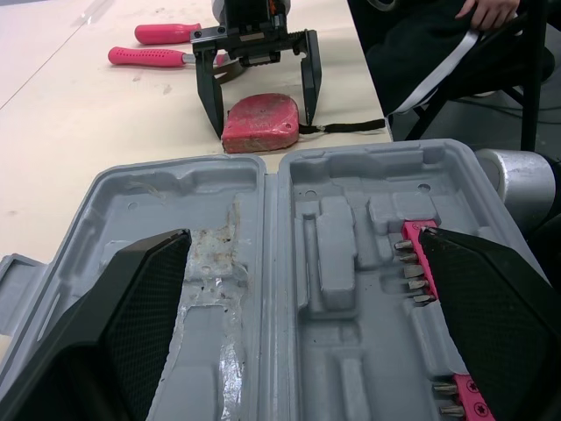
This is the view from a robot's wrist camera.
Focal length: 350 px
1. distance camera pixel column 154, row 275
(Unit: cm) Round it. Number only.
7
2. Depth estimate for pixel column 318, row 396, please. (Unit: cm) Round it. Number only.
13
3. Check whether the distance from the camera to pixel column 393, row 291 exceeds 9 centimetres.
Yes.
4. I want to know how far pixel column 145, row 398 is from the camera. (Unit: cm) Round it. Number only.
7
